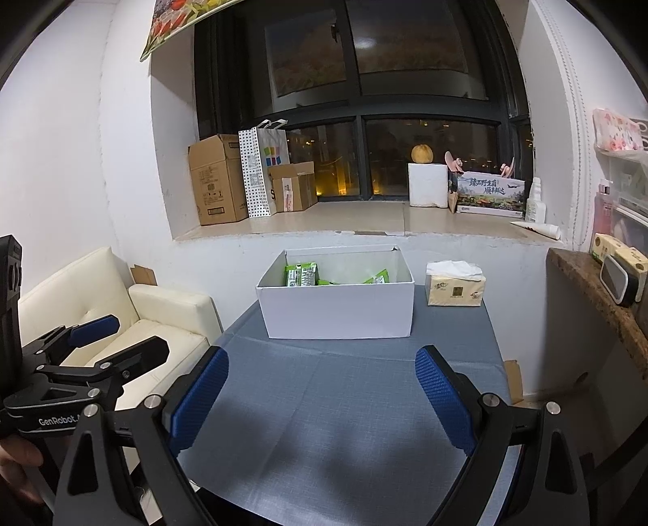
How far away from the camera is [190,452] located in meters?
0.25

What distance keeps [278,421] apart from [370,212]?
0.77 metres

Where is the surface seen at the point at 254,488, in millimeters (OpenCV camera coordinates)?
(-79, 251, 214)

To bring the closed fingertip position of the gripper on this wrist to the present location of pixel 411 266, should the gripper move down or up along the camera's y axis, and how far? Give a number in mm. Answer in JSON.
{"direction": "up", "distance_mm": 72}

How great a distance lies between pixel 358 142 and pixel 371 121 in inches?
5.02

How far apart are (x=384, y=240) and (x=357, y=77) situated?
2.763 ft

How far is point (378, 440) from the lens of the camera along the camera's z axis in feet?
0.88

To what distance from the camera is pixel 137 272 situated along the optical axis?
1115 millimetres

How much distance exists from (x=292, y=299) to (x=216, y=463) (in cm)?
29.8

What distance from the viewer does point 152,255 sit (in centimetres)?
100.5

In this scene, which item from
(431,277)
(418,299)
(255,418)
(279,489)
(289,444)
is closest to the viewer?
(279,489)

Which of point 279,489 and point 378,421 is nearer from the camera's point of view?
point 279,489

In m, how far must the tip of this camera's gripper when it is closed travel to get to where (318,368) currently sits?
0.29

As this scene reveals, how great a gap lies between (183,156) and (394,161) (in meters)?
0.96

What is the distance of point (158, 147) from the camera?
75.0cm

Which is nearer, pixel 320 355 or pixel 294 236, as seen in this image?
pixel 320 355

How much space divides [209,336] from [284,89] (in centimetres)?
128.3

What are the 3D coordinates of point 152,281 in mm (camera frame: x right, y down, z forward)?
(-874, 6, 1092)

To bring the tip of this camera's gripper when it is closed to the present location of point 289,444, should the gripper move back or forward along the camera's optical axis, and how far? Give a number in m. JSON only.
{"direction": "forward", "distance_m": 0.145}

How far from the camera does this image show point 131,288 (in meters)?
1.09

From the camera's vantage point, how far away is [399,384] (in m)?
0.35

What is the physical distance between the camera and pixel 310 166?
44.26 inches

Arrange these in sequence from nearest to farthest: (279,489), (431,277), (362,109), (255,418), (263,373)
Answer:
(279,489)
(255,418)
(263,373)
(431,277)
(362,109)

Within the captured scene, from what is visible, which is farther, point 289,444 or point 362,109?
point 362,109

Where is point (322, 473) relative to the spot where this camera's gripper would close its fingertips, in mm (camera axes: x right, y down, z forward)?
(2, 196, 103)

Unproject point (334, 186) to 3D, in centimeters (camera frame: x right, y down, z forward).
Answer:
(7.4, -46.0, 117.1)

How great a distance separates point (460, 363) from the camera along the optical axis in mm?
357
